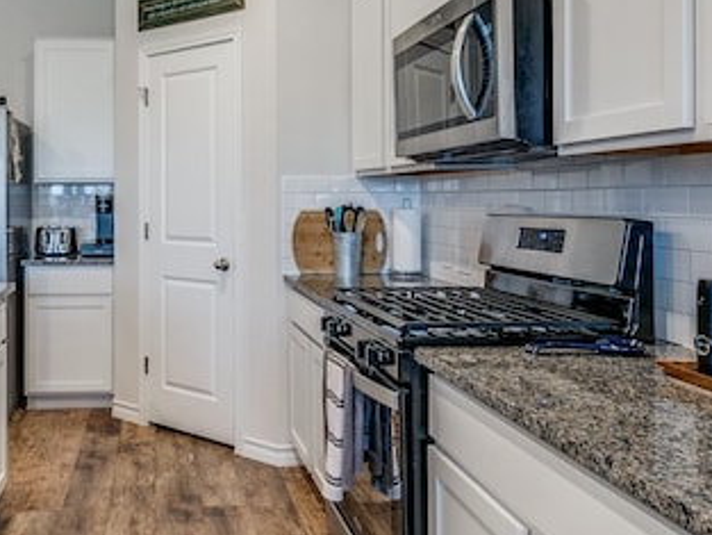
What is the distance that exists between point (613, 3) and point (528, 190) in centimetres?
106

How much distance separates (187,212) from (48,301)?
1.09m

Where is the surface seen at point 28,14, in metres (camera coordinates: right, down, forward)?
(-2.09, -1.61, 4.53)

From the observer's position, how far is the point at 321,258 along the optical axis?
135 inches

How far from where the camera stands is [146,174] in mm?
3825

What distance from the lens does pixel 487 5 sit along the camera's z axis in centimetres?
180

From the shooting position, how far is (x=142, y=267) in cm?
390

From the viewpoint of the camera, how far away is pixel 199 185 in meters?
3.64

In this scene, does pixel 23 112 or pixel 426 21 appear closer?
pixel 426 21

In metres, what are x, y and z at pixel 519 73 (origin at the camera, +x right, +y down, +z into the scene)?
(0.35, -0.43, 1.75)

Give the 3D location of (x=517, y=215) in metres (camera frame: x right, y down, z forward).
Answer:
(0.48, -0.17, 2.49)

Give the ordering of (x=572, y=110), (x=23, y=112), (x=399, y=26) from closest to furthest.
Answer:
1. (x=572, y=110)
2. (x=399, y=26)
3. (x=23, y=112)

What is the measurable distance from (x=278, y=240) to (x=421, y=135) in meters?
1.26

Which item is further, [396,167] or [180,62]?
[180,62]

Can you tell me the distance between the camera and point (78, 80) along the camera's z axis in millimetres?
4224

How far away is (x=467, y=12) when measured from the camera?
191 cm

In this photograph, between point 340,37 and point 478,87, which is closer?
point 478,87

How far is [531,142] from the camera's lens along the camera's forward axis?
178 centimetres

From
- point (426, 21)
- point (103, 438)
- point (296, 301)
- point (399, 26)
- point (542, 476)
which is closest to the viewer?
point (542, 476)

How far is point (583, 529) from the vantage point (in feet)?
3.92

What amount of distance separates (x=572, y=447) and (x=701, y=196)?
2.81 ft

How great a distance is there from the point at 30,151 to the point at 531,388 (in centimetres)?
375

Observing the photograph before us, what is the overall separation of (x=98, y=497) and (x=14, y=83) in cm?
280
